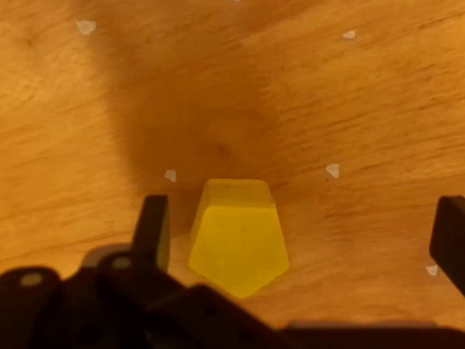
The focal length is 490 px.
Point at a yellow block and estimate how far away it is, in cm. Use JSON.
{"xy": [237, 256], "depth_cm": 19.5}
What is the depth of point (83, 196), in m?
0.228
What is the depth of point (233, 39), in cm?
21.1
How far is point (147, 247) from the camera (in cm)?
12.4
